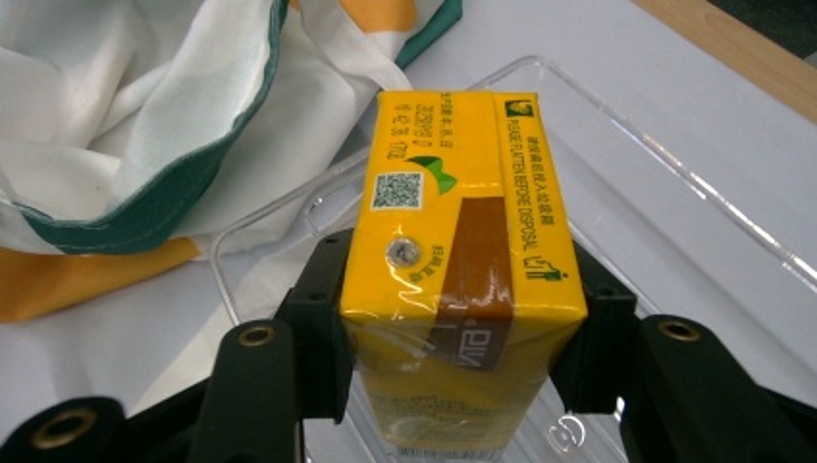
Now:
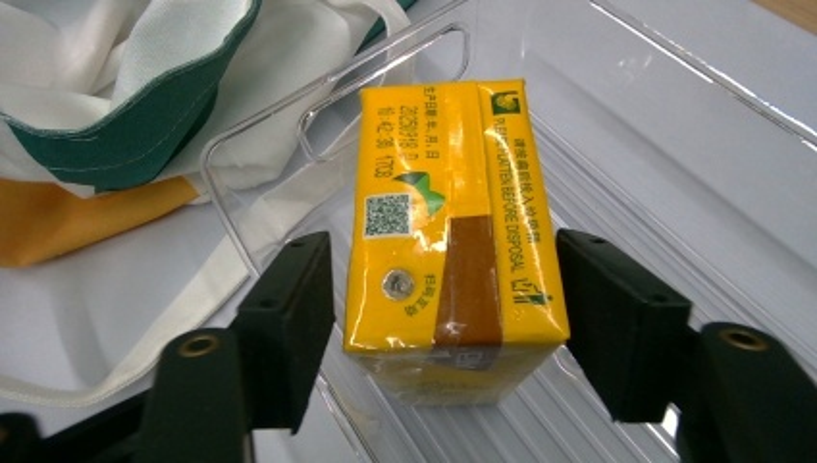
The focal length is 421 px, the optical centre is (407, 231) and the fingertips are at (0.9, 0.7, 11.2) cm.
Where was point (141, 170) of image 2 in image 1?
[148, 242]
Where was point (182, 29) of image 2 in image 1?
[192, 102]
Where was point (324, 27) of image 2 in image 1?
[331, 95]
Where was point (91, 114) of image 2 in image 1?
[96, 173]
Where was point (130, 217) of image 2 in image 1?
[132, 272]
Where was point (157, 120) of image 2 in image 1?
[166, 201]
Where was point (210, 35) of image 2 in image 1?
[220, 107]
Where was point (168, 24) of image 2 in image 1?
[179, 98]
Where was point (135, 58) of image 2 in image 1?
[146, 132]
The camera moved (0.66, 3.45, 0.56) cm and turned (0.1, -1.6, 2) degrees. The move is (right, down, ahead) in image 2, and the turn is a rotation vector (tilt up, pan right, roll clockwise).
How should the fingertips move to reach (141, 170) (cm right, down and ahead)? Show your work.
Match in image 1: (148, 242)
Lens distortion: small
Without the rotation = (148, 242) rotated by (-0.1, 1.6, -2) degrees = (164, 251)
Shift in y = 251 - 170 = 81 px
Pixels from centre = 251 - 231 = 20 px
Depth = (focal length · move down - pixels from centre · move ahead) / shift = (421 · 3.45 - 20 · 0.56) / 81 = (1452.45 - 11.2) / 81 = 1441.25 / 81 = 17.8 cm
Right of the camera ≈ -11.4 cm
Down from the camera ≈ -2.6 cm
Offset = (right, down, depth) - fingertips = (-11.4, -2.6, 17.8) - (0.9, 0.7, 11.2) = (-12.3, -3.3, 6.6) cm
Is that point where the fingertips would close? no
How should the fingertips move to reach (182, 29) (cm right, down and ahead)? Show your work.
Match in image 1: (192, 102)
Lens distortion: small
Without the rotation = (192, 102) rotated by (-0.1, 1.6, -2) degrees = (202, 112)
Shift in y = 112 - 29 = 83 px
Pixels from centre = 112 - 231 = -119 px
Depth = (focal length · move down - pixels from centre · move ahead) / shift = (421 · 3.45 - (-119) · 0.56) / 83 = (1452.45 - (-66.64)) / 83 = 1519.09 / 83 = 18.3 cm
Right of the camera ≈ -9.9 cm
Down from the camera ≈ -8.9 cm
Offset = (right, down, depth) - fingertips = (-9.9, -8.9, 18.3) - (0.9, 0.7, 11.2) = (-10.8, -9.6, 7.1) cm
Is that point where the fingertips would close? no
